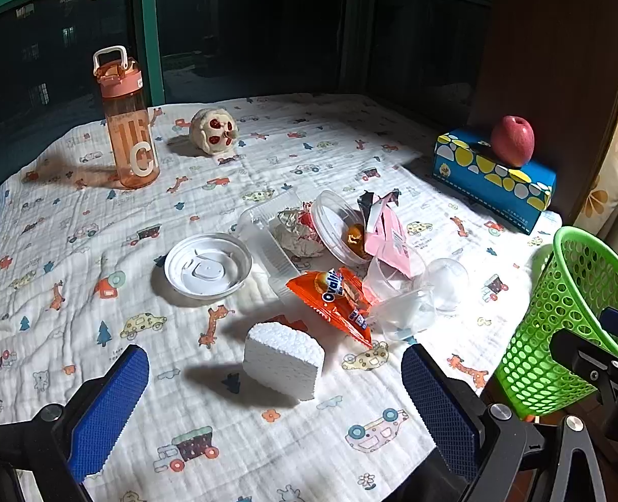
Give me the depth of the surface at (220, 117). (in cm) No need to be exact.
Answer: 50cm
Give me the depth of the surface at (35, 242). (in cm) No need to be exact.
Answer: 34cm
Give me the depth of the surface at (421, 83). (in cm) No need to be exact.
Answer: 76cm
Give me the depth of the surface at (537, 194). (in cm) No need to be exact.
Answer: 39cm
